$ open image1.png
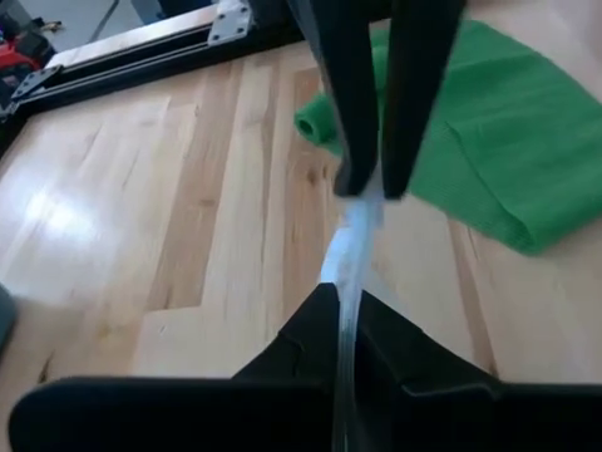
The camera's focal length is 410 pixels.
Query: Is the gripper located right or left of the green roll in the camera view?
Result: left
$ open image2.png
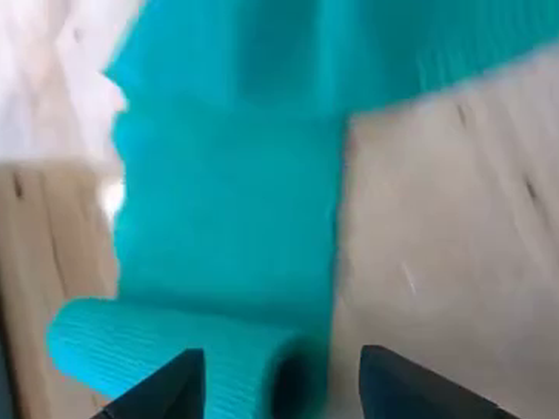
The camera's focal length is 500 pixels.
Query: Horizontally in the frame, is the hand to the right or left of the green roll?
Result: right
